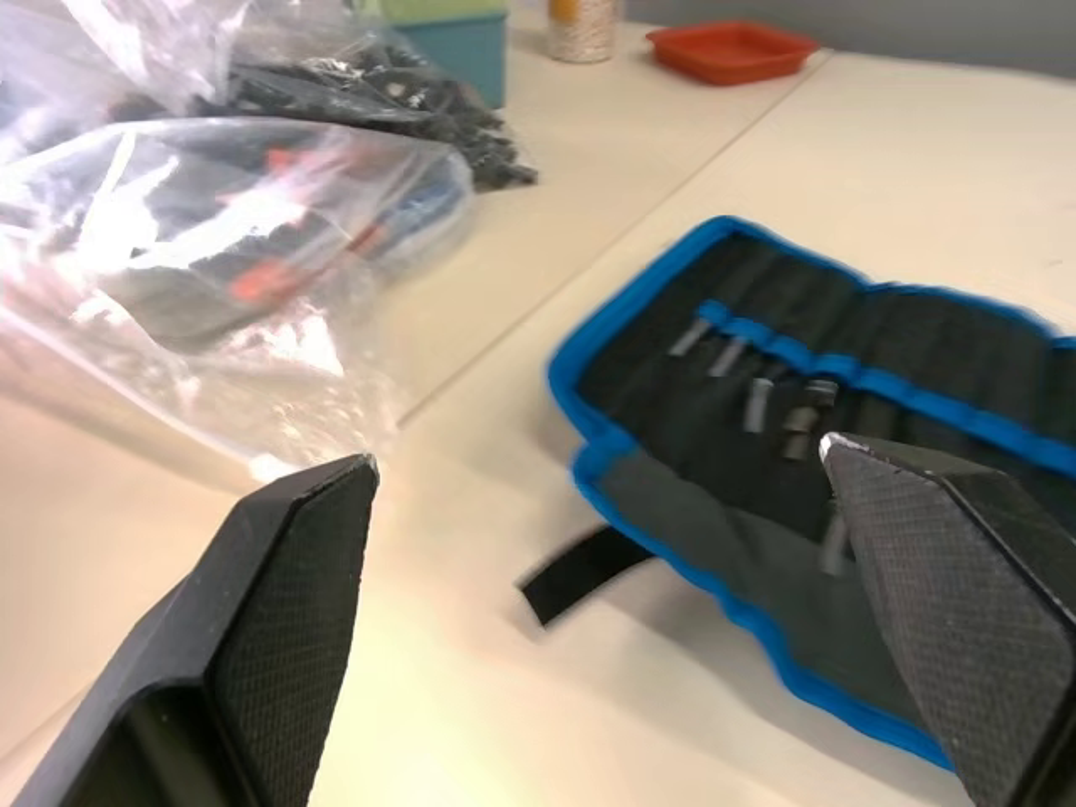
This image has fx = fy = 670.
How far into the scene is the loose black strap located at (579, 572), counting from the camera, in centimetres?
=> 17.9 centimetres
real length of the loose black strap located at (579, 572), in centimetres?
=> 3.3 centimetres
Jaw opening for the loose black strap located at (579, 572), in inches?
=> 0.5 inches
